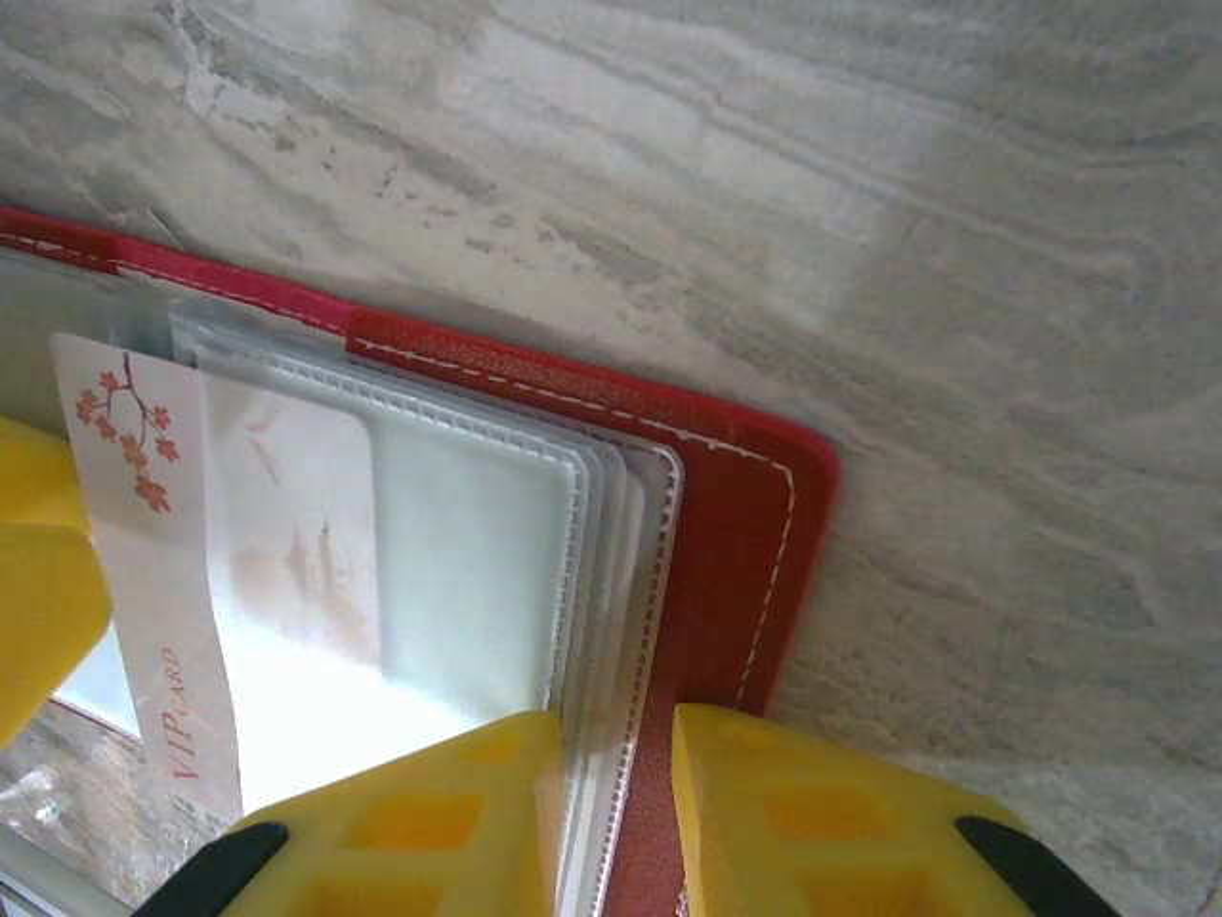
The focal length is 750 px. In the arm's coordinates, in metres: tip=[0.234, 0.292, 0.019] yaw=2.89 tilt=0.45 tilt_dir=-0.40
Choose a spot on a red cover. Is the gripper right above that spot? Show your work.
Red cover: at (757, 469)
Spot straight below the gripper: (622, 741)
Error right in the picture ≈ 0.014 m
Error up in the picture ≈ 0.038 m
Picture right, in the arm's axes = (cos(yaw), sin(yaw)) = (cos(2.89), sin(2.89)) = (-0.969, 0.249)
Picture up, in the arm's axes = (-sin(yaw), cos(yaw)) = (-0.249, -0.969)
Move = error right · picture right + error up · picture up = 0.014 · (-0.969, 0.249) + 0.038 · (-0.249, -0.969) = (-0.023, -0.033) m
New position = tip + move = (0.234, 0.292) + (-0.023, -0.033) = (0.211, 0.259) m
Length of the move = √((-0.023)² + (-0.033)²) = 0.040 m
Lined up (within 0.02 m)? 0.040 ≥ 0.02, so no
